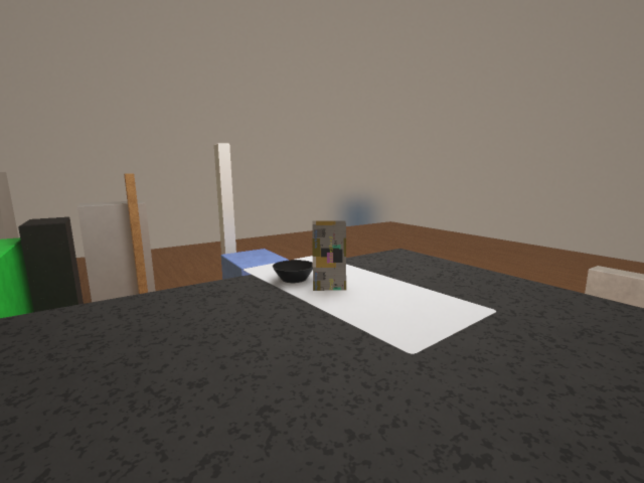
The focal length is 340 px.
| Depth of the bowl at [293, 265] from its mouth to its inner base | 3.0 cm |
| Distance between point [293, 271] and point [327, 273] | 7.3 cm |
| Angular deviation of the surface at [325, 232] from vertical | 13° |
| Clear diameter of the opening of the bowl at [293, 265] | 8.9 cm |
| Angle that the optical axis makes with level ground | 12° |
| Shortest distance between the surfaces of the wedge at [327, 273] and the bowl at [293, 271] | 1.5 cm |
